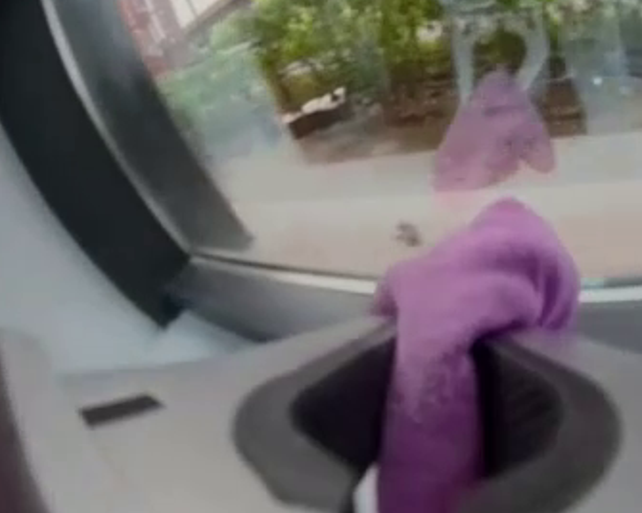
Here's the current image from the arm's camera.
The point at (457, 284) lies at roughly 9.3 cm from the camera.
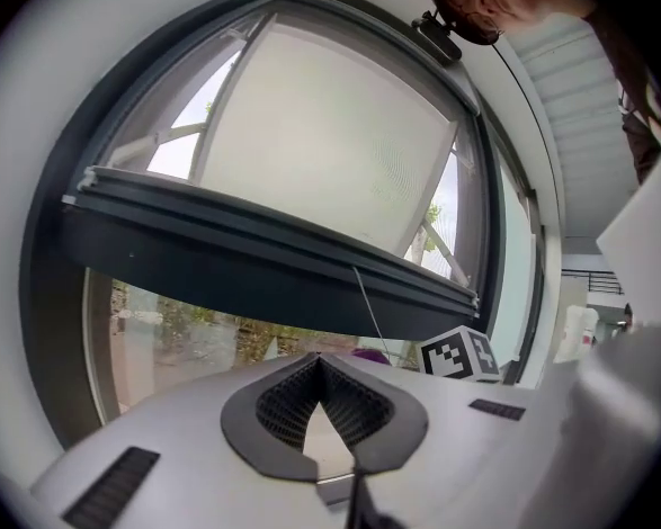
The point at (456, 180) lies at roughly 50.5 cm from the camera.
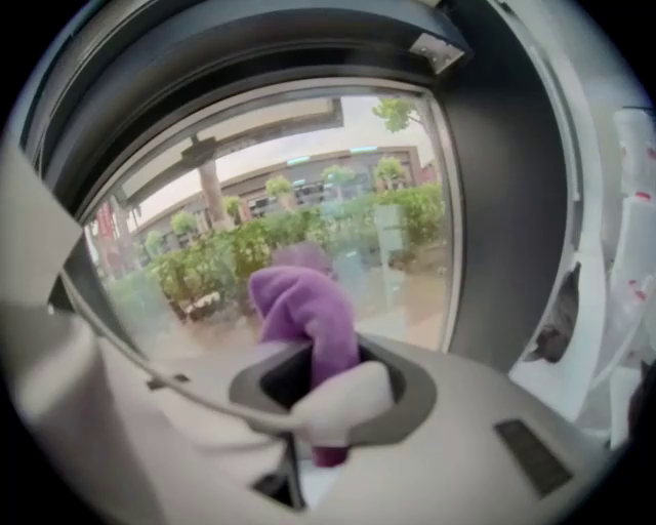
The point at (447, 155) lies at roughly 11.4 cm from the camera.
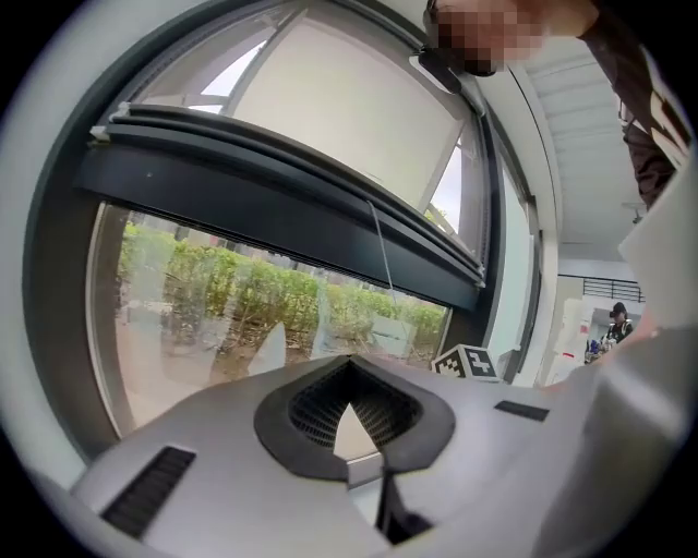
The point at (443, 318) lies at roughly 45.1 cm from the camera.
